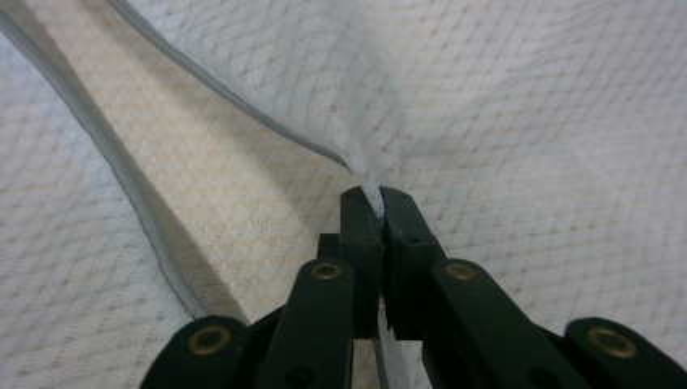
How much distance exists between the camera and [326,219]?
0.104 metres

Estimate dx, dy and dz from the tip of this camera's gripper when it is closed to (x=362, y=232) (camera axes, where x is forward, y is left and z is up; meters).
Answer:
(-0.030, 0.004, -0.002)

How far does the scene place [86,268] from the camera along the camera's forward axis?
0.112 metres

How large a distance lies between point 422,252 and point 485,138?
77 mm

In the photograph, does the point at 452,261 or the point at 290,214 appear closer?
the point at 452,261

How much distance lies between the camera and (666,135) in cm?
13.9

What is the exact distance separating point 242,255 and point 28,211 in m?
0.069

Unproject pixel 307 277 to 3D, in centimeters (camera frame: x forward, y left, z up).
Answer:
(7.1, 0.7, -1.7)

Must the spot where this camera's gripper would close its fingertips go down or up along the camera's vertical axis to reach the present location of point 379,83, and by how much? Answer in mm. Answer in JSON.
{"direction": "up", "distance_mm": 44}

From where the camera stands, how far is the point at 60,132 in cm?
11.6

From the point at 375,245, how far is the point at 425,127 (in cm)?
7.0

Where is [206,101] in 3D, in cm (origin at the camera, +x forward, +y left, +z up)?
(11.0, 4.2, 2.9)

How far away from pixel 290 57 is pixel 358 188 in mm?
45

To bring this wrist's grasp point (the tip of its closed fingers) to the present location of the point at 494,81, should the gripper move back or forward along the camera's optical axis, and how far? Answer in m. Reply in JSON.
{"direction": "forward", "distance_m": 0.026}

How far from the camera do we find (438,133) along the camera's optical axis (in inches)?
5.31

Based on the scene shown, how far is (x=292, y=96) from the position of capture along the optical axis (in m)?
0.106

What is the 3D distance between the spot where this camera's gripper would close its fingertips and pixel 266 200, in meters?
0.037

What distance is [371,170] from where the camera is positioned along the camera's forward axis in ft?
0.351

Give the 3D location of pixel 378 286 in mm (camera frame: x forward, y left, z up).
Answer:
(80, -8, -21)

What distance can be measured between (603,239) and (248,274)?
131 millimetres

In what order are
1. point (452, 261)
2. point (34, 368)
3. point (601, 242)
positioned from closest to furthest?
point (452, 261) → point (34, 368) → point (601, 242)

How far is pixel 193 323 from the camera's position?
0.061 metres

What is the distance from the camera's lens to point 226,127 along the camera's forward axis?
11.5cm

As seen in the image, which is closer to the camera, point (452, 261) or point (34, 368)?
point (452, 261)

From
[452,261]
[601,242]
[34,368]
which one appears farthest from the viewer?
[601,242]

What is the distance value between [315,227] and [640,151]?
0.433 feet
